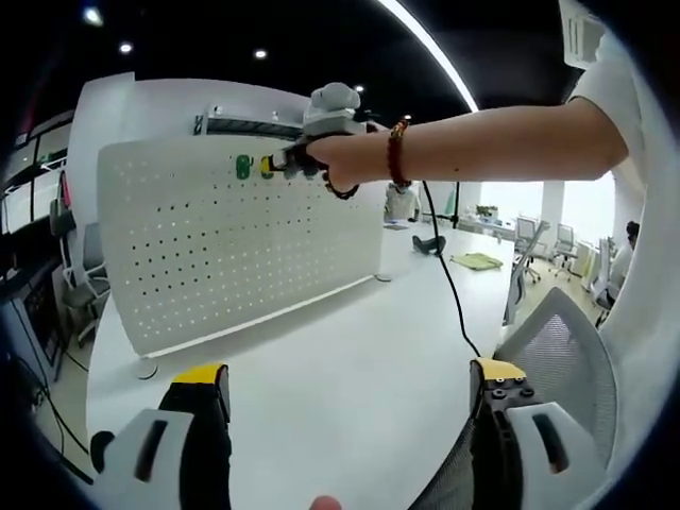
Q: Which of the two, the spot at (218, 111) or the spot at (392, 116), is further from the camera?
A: spot at (392, 116)
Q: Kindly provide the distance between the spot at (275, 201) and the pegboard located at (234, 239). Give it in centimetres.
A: 11.0
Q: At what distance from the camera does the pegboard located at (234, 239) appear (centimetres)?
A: 37.0
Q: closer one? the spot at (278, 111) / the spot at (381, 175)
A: spot at (381, 175)
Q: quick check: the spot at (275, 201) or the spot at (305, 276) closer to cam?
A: spot at (275, 201)
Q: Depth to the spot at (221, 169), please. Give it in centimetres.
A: 31.6
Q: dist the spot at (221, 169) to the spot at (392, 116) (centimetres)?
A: 488.6
